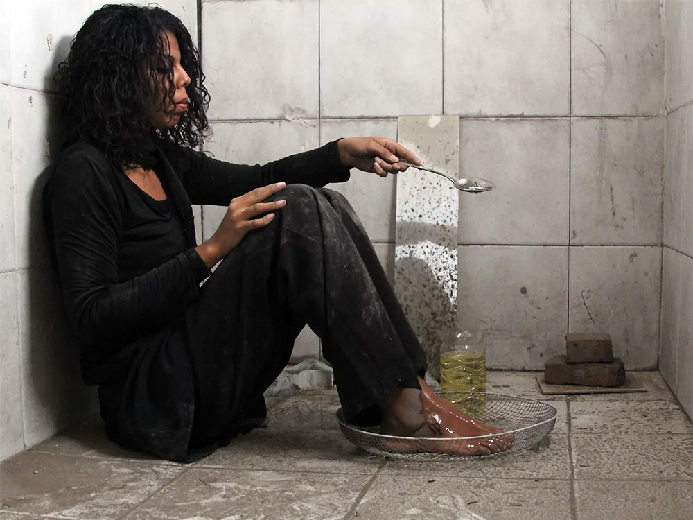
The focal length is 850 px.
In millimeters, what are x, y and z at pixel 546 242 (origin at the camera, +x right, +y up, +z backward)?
(693, 61, -2951)

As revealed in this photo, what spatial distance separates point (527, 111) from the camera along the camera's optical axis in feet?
9.61

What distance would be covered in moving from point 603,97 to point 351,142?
3.50 ft

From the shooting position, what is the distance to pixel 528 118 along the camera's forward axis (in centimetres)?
293

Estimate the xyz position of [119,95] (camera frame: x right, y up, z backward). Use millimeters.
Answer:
(-547, 397, -2053)

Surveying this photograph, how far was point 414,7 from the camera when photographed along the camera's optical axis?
296 centimetres

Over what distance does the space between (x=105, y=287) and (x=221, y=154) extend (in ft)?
4.16

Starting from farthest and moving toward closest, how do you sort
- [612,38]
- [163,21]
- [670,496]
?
[612,38], [163,21], [670,496]

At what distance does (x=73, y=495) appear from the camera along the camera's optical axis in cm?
176

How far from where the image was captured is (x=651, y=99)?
2867 mm

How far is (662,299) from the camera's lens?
289 cm

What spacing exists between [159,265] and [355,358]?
538mm

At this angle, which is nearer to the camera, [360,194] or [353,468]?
[353,468]

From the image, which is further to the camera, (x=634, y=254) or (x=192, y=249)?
(x=634, y=254)

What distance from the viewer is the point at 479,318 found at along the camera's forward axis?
9.86ft

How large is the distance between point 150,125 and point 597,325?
5.50 feet

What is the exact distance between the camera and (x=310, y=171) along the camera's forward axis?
239cm

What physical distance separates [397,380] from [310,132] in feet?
4.53

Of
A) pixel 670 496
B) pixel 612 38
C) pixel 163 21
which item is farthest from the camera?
pixel 612 38

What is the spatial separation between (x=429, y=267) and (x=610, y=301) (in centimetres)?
64

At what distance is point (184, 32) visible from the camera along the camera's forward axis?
2227mm

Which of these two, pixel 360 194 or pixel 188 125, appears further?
pixel 360 194

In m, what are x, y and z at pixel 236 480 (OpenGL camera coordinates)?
(-0.24, -0.48, -1.84)
